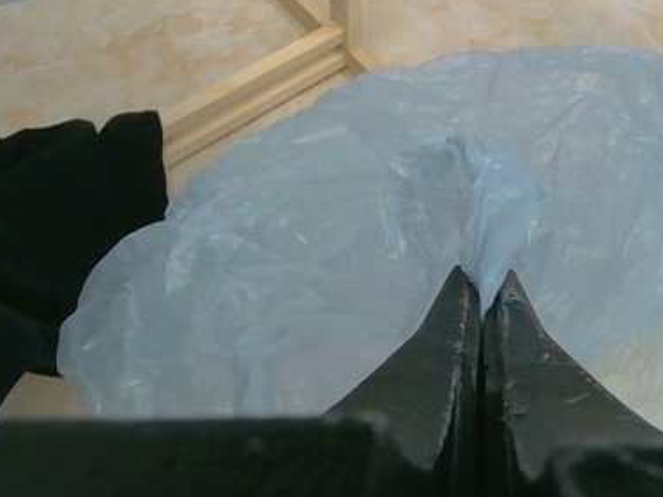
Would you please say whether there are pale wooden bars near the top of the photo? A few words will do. Yes, there are.
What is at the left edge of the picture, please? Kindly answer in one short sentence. It is something black that looks like fabric.
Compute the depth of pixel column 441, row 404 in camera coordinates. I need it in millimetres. 84 mm
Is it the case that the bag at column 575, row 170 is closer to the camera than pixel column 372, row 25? Yes
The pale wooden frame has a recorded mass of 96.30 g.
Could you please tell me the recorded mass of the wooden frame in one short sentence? The recorded mass of the wooden frame is 96.30 g.
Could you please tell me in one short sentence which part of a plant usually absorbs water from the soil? The roots usually absorb water from the soil.
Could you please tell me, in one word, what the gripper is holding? Plastic
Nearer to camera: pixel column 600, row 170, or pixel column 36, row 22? Pixel column 600, row 170
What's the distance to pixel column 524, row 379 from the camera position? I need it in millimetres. 90 mm
